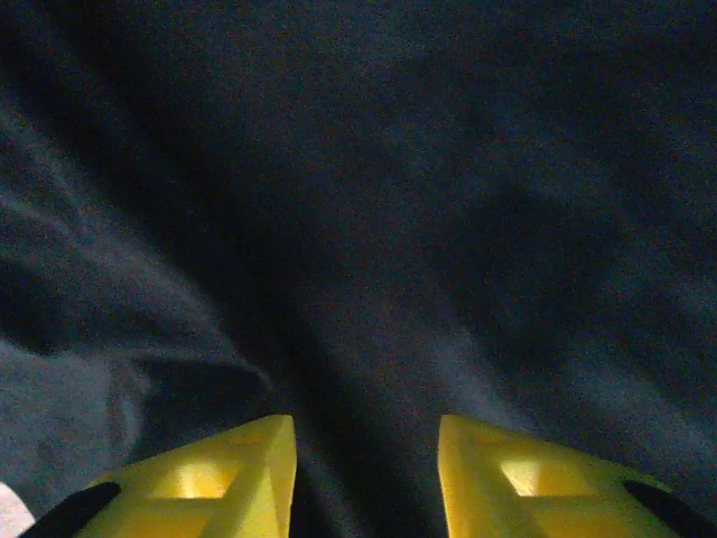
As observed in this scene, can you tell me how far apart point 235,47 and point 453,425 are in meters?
0.097

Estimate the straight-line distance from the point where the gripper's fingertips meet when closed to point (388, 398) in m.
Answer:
0.025

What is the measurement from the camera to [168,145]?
0.118m

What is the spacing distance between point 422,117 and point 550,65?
27 mm

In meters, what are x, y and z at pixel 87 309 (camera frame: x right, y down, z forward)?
(-0.089, 0.012, 0.142)

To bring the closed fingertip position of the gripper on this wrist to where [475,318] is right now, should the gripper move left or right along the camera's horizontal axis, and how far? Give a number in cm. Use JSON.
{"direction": "right", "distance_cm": 2.7}

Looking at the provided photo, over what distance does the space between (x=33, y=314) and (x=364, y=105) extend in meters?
0.130

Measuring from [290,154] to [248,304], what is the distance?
0.044 m

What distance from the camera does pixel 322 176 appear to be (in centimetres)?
10.5

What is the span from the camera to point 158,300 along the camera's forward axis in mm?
129

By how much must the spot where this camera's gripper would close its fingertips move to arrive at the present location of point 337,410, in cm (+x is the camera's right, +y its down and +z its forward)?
(-0.8, 0.4, 3.1)

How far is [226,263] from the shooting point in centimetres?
12.2

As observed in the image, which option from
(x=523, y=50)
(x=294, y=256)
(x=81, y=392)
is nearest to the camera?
(x=523, y=50)

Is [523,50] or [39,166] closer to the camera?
[523,50]

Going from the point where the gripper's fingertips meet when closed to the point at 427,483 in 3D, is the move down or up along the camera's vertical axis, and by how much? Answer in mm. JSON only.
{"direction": "down", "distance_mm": 25}

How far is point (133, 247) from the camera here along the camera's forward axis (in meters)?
0.123

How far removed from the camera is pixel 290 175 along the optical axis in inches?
4.23

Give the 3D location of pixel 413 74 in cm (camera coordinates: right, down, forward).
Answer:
(1.1, -4.2, 9.3)

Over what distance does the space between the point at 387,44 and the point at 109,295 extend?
110 millimetres

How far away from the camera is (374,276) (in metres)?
0.108

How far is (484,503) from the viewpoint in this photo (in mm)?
62

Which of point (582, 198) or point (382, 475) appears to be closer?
point (582, 198)

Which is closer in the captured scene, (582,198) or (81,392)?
(582,198)

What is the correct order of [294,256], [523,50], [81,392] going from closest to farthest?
[523,50], [294,256], [81,392]

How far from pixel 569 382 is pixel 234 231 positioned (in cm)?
9.3

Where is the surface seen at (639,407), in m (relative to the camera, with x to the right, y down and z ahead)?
(0.064, 0.031, 0.100)

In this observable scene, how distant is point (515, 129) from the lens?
90 millimetres
